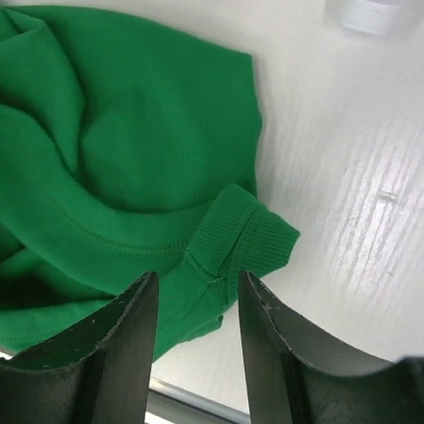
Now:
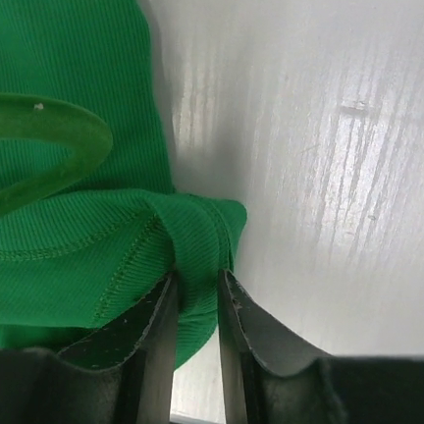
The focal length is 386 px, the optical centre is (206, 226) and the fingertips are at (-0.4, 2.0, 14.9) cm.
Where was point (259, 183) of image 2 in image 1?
[314, 235]
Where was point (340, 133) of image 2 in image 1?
[376, 212]
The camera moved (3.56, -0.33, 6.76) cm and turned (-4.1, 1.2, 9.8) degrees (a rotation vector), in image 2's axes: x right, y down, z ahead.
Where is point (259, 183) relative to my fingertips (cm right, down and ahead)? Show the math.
In image 1: (314, 235)
Lens distortion: small
Without the rotation = (314, 235) rotated by (4.1, -1.2, -9.8) degrees = (303, 190)
Parallax in x = 303 − 259 = 44 px
Pixels from centre = 303 − 206 = 97 px
Depth = (focal length × move right − pixels from centre × move ahead) / parallax = (386 × 3.56 − 97 × 6.76) / 44 = (1374.16 − 655.72) / 44 = 718.44 / 44 = 16.3 cm
Right of the camera = (x − centre x) × depth / focal length = (259 − 206) × 16.3 / 386 = 2.2 cm
Down from the camera = (y − centre y) × depth / focal length = (183 − 226) × 16.3 / 386 = -1.8 cm
From the fingertips = (right, down, depth) − fingertips = (2.2, -1.8, 16.3) − (-0.4, 2.0, 14.9) = (2.6, -3.8, 1.4) cm
Between the fingers? no
